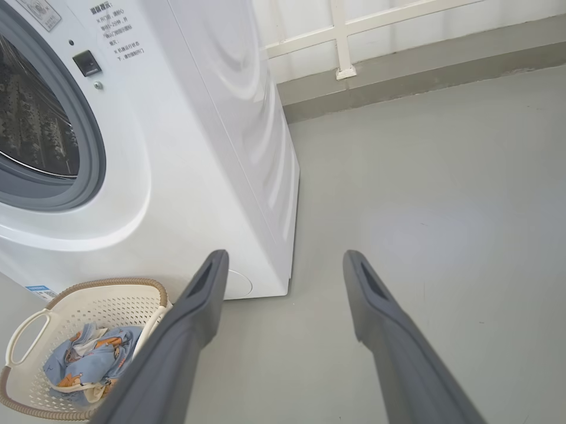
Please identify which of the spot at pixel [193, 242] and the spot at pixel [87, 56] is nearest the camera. spot at pixel [87, 56]
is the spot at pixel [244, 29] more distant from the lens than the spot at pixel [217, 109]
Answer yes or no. yes
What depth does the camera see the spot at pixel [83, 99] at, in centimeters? 31.2
